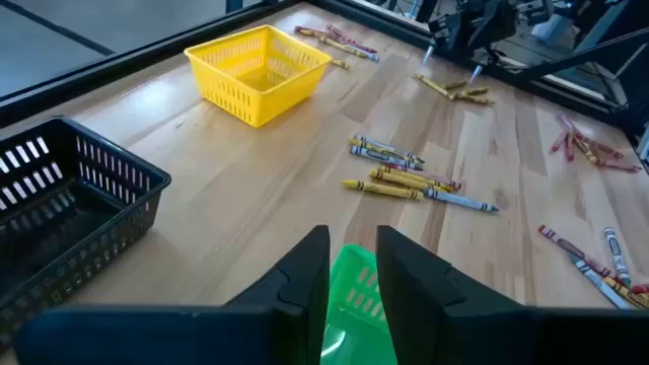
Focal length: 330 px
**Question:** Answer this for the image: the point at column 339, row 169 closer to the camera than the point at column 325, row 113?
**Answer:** Yes.

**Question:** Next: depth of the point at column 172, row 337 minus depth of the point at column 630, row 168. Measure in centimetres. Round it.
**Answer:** -50

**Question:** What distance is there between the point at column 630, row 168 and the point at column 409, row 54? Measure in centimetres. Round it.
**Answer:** 43

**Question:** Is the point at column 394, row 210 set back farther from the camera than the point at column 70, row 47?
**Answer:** No.

